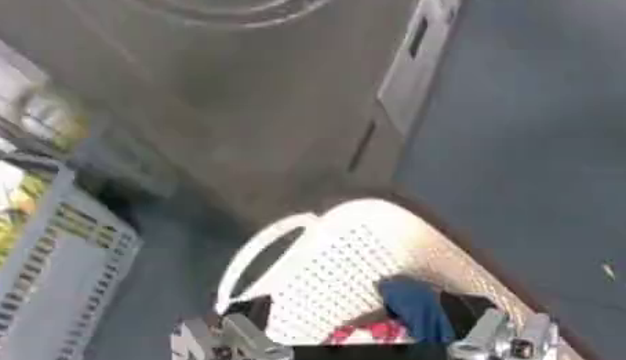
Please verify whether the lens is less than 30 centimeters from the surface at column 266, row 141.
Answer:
Nope
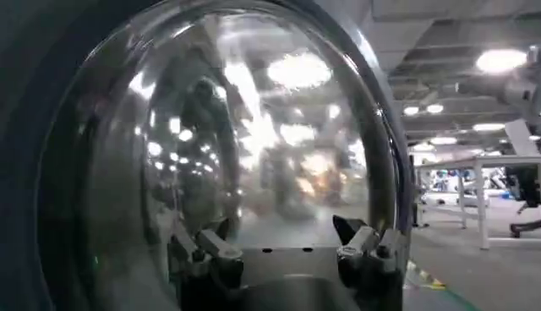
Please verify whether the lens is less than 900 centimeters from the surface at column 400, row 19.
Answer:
Yep
